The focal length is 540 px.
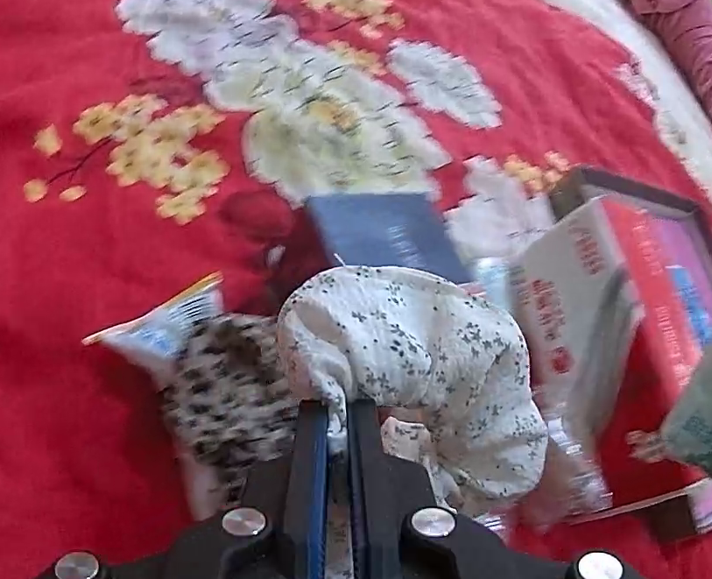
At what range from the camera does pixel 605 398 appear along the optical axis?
272 millimetres

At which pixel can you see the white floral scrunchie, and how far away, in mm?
(417,357), 124 mm

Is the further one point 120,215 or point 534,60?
point 534,60

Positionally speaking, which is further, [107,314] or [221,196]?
[221,196]

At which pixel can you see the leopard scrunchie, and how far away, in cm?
(224,392), 20.5 cm

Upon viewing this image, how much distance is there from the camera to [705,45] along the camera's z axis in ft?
2.67

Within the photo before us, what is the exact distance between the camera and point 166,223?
0.879ft

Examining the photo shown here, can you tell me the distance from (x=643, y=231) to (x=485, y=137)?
0.17m

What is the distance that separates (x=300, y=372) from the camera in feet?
0.38

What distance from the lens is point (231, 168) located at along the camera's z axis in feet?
1.01

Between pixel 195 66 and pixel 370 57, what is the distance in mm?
153

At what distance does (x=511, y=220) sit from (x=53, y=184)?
305 millimetres

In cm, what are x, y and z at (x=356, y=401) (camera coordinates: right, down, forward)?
(0.0, 2.5, 11.8)

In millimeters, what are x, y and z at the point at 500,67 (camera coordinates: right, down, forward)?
(151, -229, 510)

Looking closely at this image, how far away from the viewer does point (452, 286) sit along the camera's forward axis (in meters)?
0.14

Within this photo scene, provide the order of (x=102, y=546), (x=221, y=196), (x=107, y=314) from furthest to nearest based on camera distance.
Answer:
1. (x=221, y=196)
2. (x=107, y=314)
3. (x=102, y=546)

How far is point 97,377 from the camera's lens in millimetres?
215

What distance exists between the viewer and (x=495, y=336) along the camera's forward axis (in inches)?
5.24

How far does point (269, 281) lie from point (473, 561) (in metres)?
0.23
